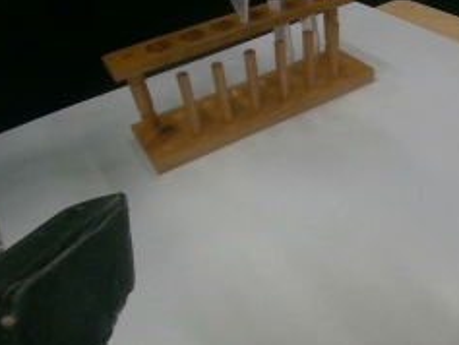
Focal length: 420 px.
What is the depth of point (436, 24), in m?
0.575
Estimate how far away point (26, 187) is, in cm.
35.9
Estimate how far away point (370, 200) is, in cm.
31.8
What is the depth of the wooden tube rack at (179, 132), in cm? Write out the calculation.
Physical size ≈ 20.3 cm
Edge pixels: (140, 111), (337, 29)
Size in pixels = √((337 − 140)² + (111 − 29)²) = 213 px
Depth = focal length × physical size ÷ size in pixels = 420 × 20.3 ÷ 213 = 40.0 cm
